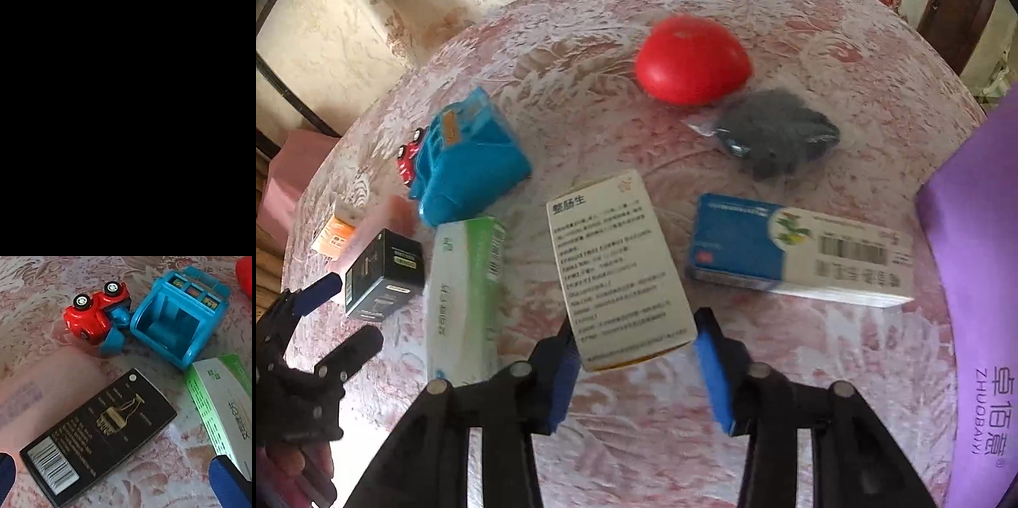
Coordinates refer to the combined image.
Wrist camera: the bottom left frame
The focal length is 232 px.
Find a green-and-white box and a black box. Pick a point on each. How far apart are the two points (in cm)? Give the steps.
Green-and-white box: pixel (240, 419), depth ≈ 14.1 cm
Black box: pixel (101, 430), depth ≈ 11.9 cm
Offset across the image ≈ 9.3 cm
Depth offset = 14.1 − 11.9 = 2.2 cm
Distance = √(offset across the image² + depth offset²) = √(9.3² + 2.2²) = 9.6 cm
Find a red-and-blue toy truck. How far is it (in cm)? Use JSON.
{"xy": [146, 313], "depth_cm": 16.3}
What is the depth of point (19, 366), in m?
0.18
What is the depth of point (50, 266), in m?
0.24
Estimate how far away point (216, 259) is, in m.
0.28
